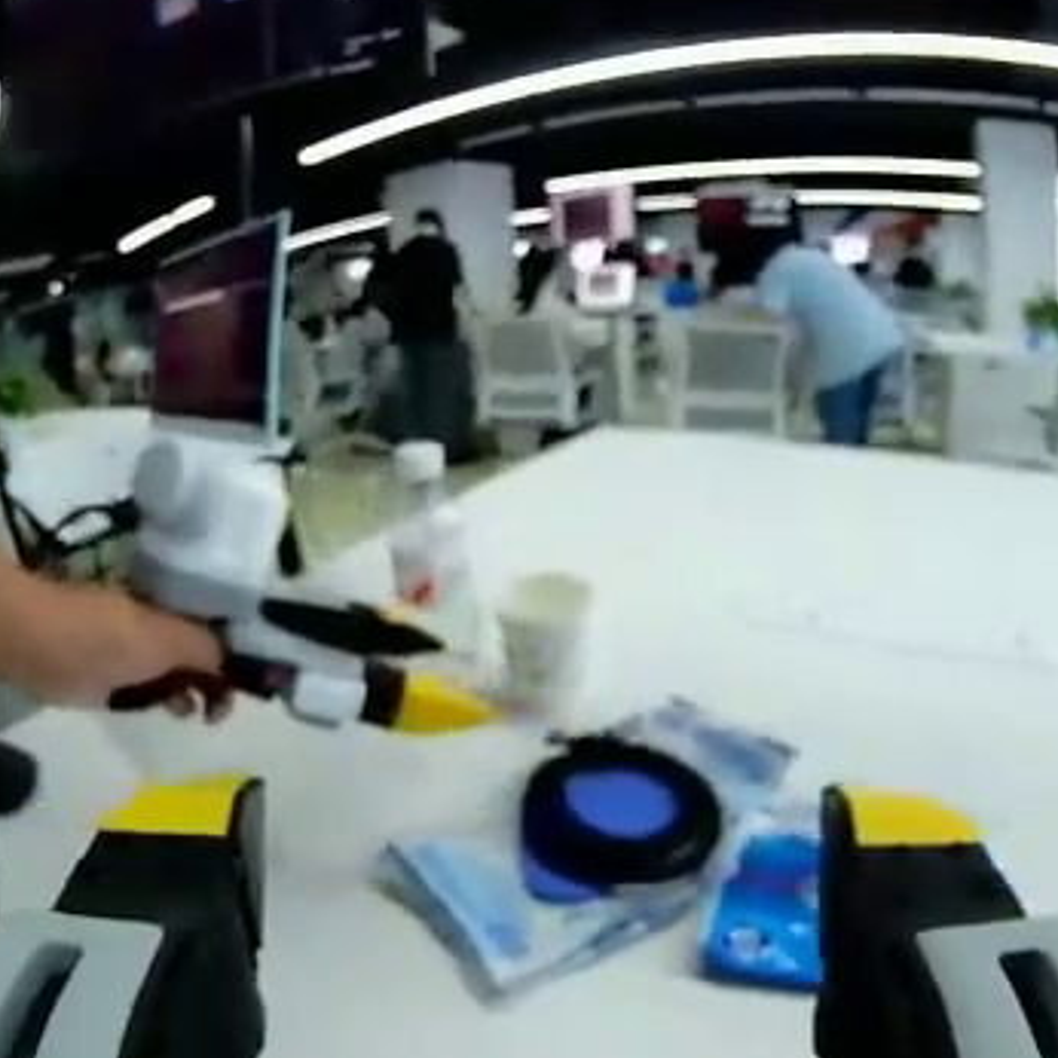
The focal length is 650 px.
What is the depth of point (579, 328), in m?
3.096
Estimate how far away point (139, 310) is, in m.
4.502
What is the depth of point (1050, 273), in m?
3.837
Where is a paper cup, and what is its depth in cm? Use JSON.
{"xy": [551, 677], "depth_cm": 42.4}
